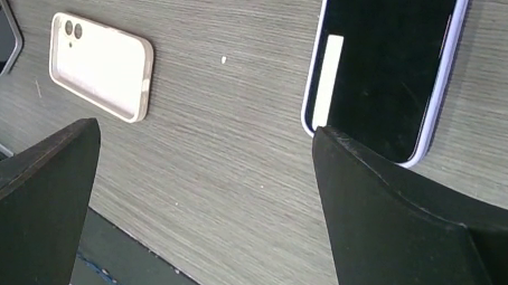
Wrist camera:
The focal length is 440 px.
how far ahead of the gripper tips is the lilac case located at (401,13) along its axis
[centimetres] 9.5 centimetres
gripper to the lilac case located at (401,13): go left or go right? right
